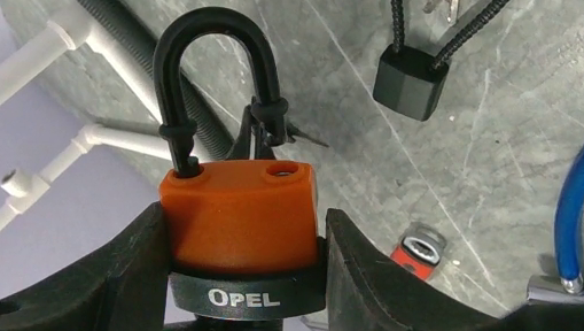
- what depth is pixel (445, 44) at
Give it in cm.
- 24.7 cm
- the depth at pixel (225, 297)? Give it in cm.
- 13.8 cm
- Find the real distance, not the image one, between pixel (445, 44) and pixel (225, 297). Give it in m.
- 0.173 m
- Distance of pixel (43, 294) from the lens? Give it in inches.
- 3.1 in
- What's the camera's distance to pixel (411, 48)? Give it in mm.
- 260 mm
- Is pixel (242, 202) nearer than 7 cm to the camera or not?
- no
